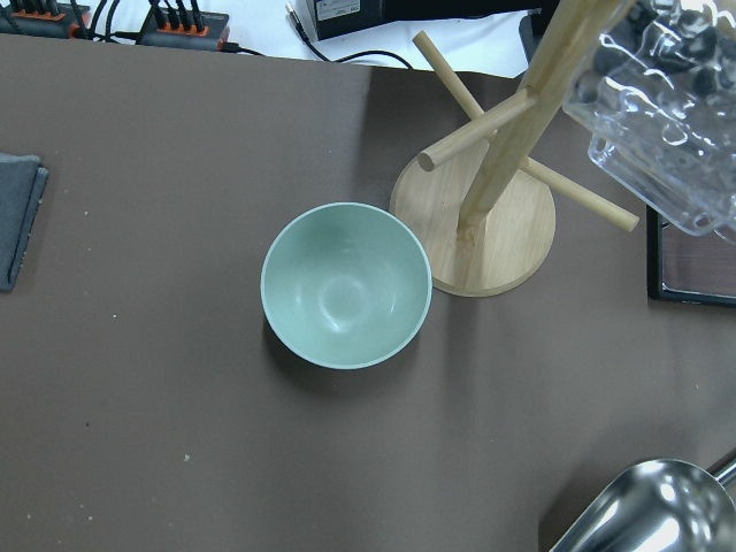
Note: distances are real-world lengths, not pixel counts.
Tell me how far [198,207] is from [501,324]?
294mm

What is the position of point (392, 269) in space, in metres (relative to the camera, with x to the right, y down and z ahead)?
(0.020, -0.004, 0.451)

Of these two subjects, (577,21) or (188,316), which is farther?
(188,316)

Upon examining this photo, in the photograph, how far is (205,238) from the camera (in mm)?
482

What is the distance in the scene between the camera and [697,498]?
41.1 centimetres

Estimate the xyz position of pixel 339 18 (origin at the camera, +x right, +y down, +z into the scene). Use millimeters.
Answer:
(-34, -297, 619)

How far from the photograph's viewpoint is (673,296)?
0.463 m

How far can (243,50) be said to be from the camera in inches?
24.84

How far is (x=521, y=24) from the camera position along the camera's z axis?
2.123ft

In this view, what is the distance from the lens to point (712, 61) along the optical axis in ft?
0.647

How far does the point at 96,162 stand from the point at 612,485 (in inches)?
20.89

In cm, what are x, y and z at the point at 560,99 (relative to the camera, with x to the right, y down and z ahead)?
(9.7, -8.8, 26.9)

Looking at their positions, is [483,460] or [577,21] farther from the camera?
[483,460]

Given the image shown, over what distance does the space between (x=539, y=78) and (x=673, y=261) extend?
294 millimetres

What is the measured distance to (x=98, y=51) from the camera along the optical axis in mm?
525

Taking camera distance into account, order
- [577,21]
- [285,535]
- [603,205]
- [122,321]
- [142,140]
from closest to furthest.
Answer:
[577,21], [603,205], [285,535], [122,321], [142,140]

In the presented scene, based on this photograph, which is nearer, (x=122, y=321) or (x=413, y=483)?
(x=413, y=483)

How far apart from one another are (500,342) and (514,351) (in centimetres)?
1.4

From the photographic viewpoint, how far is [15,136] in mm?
503

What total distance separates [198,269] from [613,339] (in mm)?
371

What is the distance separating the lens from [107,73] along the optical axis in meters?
0.520

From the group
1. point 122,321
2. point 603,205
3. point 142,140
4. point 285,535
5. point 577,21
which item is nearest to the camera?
point 577,21

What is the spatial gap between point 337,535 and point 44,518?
0.237 metres
